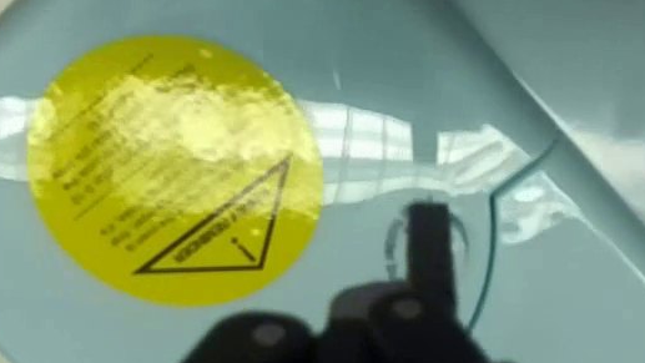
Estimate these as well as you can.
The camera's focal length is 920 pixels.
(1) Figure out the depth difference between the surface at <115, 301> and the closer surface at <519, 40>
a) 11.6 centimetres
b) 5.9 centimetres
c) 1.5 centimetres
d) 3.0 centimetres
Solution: d
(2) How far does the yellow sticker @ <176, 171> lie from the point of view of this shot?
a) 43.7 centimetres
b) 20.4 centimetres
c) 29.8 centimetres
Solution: b
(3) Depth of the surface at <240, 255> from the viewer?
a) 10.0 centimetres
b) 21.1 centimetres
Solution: b
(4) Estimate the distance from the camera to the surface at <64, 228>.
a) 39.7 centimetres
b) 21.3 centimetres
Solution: b
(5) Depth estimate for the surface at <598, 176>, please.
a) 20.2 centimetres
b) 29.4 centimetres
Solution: a
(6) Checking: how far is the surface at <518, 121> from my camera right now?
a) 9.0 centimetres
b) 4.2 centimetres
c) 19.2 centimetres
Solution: c
